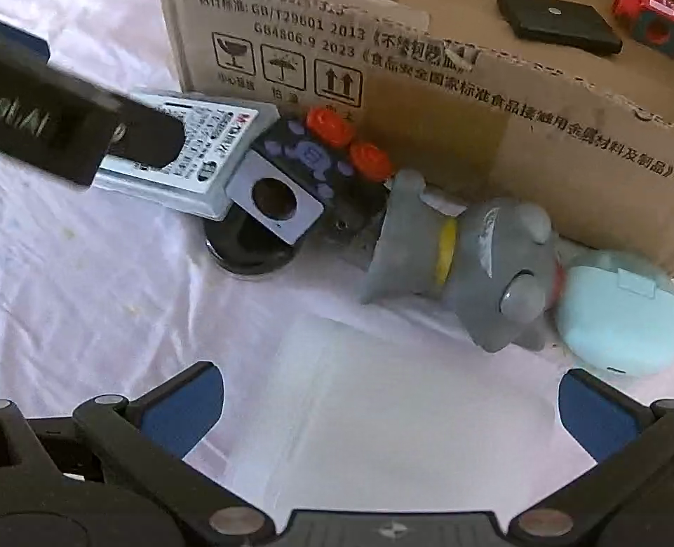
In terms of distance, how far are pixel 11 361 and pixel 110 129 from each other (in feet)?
0.44

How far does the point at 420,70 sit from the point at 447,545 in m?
0.15

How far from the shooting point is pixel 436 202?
8.67 inches

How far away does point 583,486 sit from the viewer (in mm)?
62

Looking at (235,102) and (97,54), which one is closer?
(235,102)

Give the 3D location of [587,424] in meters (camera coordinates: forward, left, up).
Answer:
(0.110, -0.058, -0.037)

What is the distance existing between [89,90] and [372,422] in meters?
0.14

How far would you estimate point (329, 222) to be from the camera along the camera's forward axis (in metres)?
0.18

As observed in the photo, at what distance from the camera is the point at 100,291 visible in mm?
197

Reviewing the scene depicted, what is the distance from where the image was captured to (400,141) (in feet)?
0.66

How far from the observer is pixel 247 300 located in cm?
19.6

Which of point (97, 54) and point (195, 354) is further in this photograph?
point (97, 54)

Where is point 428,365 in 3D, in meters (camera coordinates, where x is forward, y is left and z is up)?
(0.186, -0.033, -0.034)

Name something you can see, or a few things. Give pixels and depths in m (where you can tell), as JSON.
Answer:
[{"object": "grey plush", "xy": [467, 260], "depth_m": 0.167}, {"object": "black-purple cube toy", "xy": [299, 183], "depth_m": 0.171}, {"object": "clear plastic box", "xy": [404, 414]}, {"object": "grey labelled case", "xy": [200, 155], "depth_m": 0.200}, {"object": "cardboard box", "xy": [551, 141], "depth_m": 0.168}, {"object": "light-blue round case", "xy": [621, 323], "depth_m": 0.173}]

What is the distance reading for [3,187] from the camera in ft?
0.72

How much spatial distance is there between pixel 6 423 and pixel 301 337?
123mm

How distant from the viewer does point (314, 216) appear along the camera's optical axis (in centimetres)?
17.6

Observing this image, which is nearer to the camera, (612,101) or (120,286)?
(612,101)
